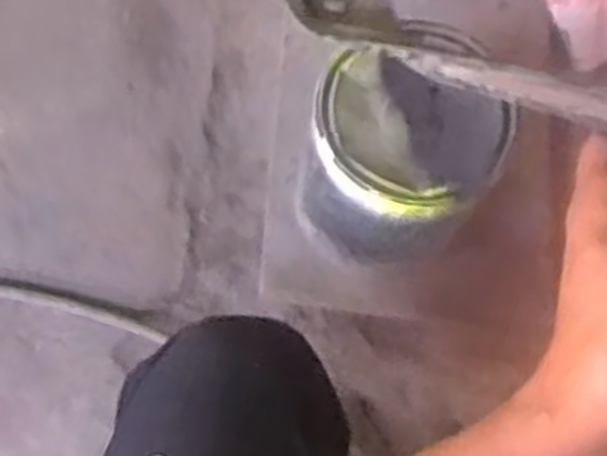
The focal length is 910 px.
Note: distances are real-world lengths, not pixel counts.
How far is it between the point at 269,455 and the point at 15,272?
393mm

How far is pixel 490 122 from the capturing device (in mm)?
742

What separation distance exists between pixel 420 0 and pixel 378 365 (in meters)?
0.40

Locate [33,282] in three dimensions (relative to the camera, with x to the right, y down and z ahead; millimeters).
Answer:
(-262, 53, 874)

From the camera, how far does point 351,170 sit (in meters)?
0.71

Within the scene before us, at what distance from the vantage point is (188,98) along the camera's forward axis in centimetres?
97.7

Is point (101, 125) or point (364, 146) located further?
point (101, 125)

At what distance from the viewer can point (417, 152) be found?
2.445 feet

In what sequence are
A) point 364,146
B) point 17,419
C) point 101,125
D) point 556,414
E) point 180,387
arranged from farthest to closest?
point 101,125 → point 17,419 → point 364,146 → point 180,387 → point 556,414

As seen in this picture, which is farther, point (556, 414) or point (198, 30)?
point (198, 30)

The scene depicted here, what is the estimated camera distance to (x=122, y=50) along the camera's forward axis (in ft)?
3.18

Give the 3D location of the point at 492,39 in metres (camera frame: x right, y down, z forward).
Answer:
(0.201, -0.201, 0.994)

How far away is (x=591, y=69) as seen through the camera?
38.36 inches

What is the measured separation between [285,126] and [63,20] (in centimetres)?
27.0

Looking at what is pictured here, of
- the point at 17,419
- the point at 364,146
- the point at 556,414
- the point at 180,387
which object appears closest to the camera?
the point at 556,414

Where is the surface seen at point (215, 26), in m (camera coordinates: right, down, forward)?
(-0.097, -0.222, 1.004)

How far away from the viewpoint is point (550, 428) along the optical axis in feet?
1.19

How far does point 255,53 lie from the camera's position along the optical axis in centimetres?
100.7

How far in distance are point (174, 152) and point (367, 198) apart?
11.82 inches

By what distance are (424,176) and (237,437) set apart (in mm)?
248

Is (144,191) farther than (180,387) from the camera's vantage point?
Yes

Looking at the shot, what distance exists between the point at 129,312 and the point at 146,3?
0.34 meters

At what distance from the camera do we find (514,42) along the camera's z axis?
0.99 meters
